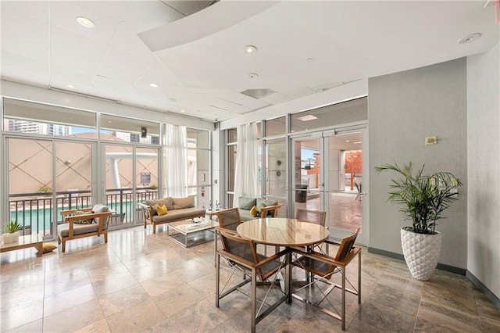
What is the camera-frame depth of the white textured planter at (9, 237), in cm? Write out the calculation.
Edges: (1, 238), (19, 236)
Actual size across the line of sight ≈ 30.5 cm
Size in pixels = √((19 − 1)² + (238 − 236)²) = 18 px
Focal length ≈ 210 px
Distance from the camera = focal length × actual size ÷ size in pixels = 210 × 30.5 ÷ 18 = 355.8 cm
